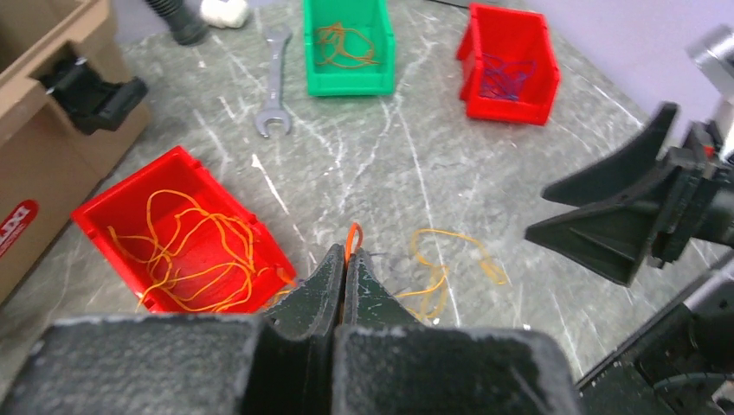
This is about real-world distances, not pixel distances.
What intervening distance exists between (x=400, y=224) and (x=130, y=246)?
1.001 feet

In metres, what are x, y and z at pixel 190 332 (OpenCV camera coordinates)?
(-0.016, 0.011, 0.033)

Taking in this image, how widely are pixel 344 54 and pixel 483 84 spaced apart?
0.736 feet

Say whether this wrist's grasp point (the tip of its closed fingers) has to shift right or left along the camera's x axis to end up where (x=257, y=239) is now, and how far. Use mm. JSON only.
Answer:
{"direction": "left", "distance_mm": 103}

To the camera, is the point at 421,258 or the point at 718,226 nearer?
the point at 718,226

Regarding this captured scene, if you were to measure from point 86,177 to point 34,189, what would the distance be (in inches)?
2.37

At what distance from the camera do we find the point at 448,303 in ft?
1.412

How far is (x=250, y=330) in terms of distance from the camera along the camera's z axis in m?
0.034

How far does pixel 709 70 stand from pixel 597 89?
46.6cm

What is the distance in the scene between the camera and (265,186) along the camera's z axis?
471 millimetres

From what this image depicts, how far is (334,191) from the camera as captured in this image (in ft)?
1.572

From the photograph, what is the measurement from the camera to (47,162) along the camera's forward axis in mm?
352

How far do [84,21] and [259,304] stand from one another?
1.001 feet

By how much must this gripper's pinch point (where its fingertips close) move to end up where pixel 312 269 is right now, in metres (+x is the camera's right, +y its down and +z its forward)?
(-0.055, 0.051, 0.281)

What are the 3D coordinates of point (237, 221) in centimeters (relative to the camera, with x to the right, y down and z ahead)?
(-13.1, 1.2, 38.1)

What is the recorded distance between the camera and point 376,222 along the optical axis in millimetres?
466

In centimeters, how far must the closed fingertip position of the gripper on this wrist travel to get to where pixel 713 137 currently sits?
25.3

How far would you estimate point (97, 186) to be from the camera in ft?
1.452

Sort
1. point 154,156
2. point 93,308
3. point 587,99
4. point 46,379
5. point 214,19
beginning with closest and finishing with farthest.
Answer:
point 46,379
point 93,308
point 154,156
point 214,19
point 587,99

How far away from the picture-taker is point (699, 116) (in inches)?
23.20

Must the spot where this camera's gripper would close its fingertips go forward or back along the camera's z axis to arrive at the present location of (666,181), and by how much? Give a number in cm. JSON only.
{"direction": "forward", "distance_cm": 7.5}

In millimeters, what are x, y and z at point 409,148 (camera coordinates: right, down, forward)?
(61, -86, 525)

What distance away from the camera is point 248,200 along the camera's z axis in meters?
0.460

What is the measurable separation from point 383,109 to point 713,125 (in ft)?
1.245

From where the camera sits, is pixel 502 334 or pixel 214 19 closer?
pixel 502 334

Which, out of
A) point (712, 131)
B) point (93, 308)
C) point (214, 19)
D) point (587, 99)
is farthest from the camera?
point (587, 99)

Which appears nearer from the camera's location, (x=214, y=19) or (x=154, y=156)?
(x=154, y=156)
